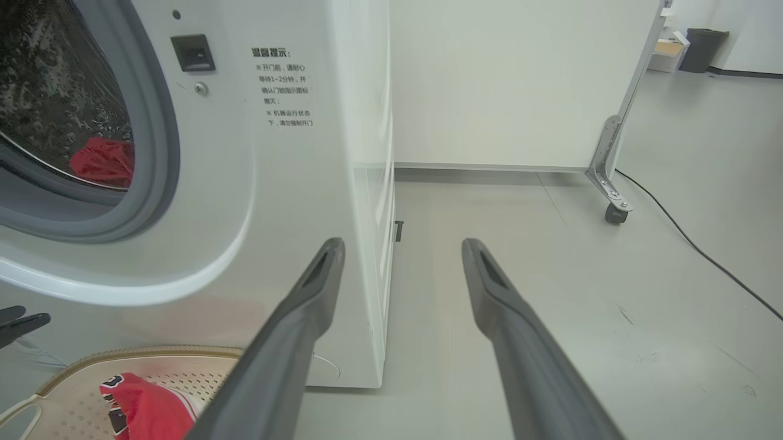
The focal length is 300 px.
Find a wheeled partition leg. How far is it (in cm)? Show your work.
Position in the image: (618, 208)
Endpoints: (601, 132), (613, 223)
Apparent size = √((613 - 601)² + (223 - 132)²) = 92 px
Real size ≈ 23.6 cm
Depth = focal length × real size / apparent size = 300 × 23.6 / 92 = 77.0 cm
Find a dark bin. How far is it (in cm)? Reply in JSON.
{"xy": [705, 38], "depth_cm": 192.6}
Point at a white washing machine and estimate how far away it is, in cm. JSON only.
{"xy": [213, 101], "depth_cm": 19.2}
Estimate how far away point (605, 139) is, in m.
0.765
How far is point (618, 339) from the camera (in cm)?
49.6
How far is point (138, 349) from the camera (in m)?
0.348
